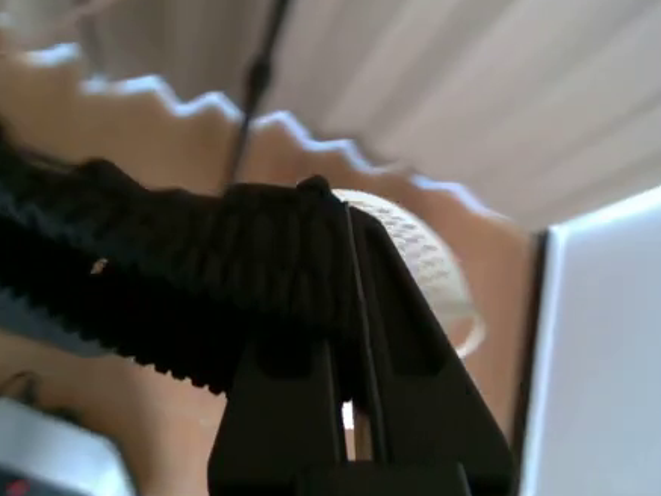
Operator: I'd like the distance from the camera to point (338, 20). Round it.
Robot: Around 1.0 m.
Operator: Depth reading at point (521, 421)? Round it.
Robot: 1.4 m from the camera.
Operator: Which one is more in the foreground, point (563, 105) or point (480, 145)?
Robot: Point (563, 105), by the look of it.
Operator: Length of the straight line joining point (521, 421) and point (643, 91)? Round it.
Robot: Roughly 0.9 m in a straight line.
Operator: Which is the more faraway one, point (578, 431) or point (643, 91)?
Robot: It would be point (578, 431).
